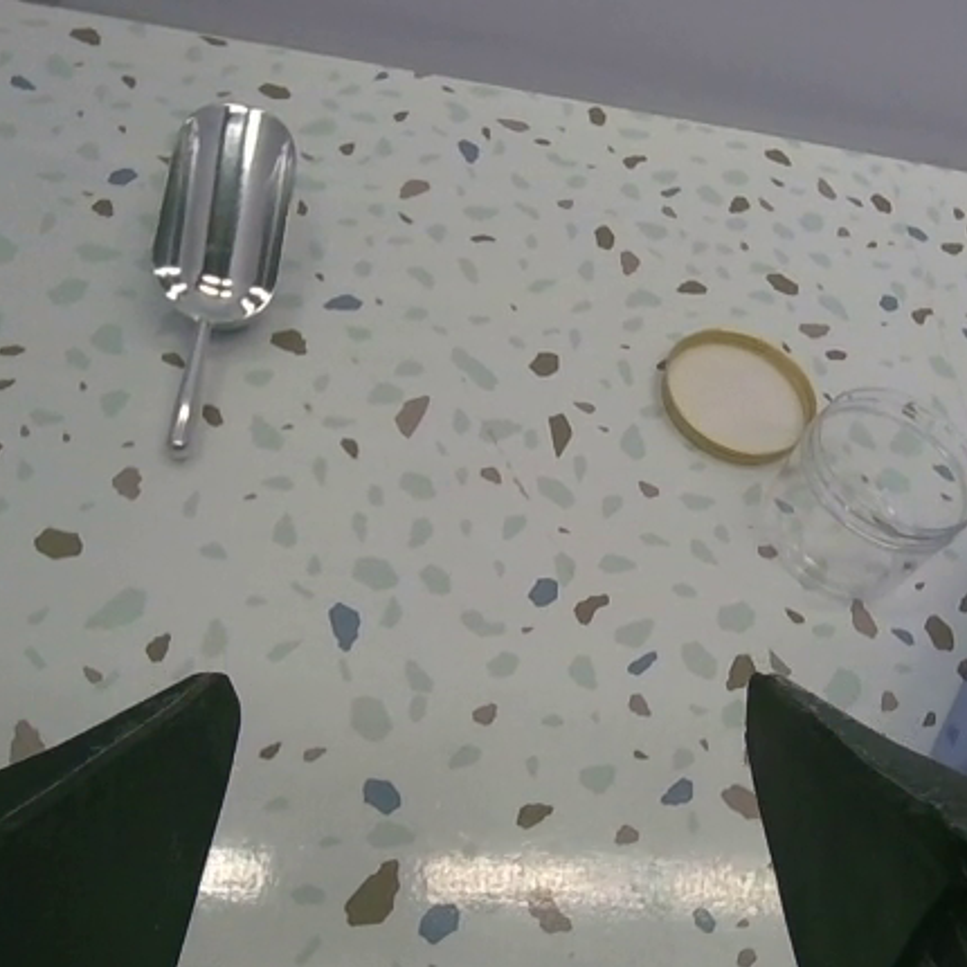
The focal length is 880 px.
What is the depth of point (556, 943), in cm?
32.3
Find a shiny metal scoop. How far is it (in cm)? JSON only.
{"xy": [235, 158], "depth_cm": 41.4}
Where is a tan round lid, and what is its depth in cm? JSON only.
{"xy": [738, 394], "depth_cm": 47.8}
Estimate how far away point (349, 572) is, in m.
0.382
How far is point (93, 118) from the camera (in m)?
0.493
